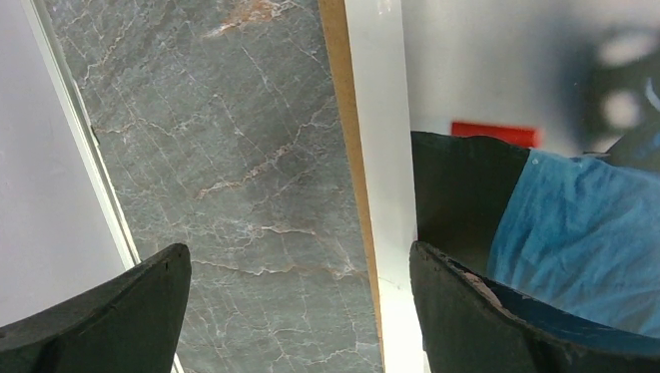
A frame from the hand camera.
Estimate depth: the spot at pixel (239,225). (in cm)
18.6 cm

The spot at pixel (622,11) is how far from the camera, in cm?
10.6 cm

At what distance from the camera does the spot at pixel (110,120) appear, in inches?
7.6 in

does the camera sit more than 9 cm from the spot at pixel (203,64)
yes

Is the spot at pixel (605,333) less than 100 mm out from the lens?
yes

